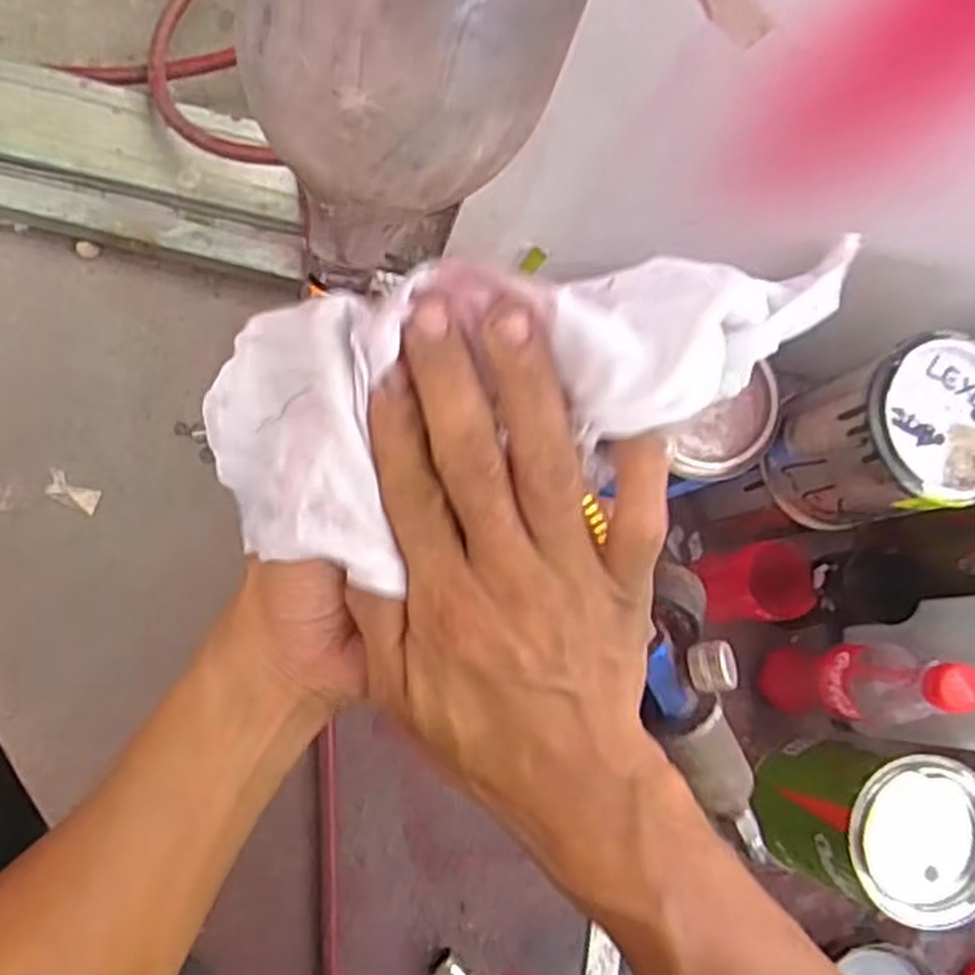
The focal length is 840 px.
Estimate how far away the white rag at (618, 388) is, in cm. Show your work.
Edges: (206, 434), (858, 248)
Physical size ~ 22.4 cm
Apparent size = sqrt((858 - 206)**2 + (434 - 248)**2) = 678 px
Distance from the camera = focal length * physical size / apparent size = 840 * 22.4 / 678 = 27.8 cm
